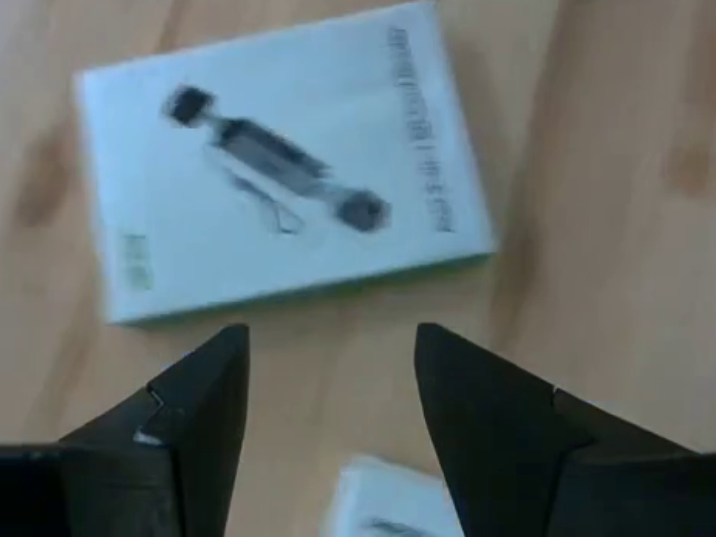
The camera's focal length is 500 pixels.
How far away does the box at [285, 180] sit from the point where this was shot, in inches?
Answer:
6.0
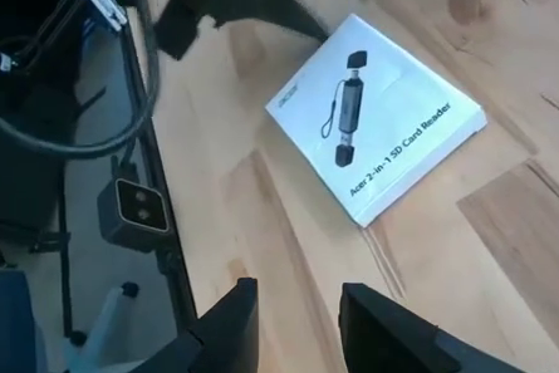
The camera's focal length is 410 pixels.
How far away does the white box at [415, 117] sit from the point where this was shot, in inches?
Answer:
8.6
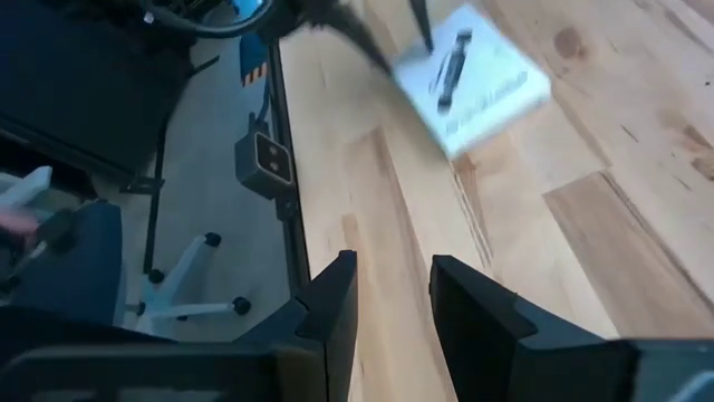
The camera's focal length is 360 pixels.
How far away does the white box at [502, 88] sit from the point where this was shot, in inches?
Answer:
10.3
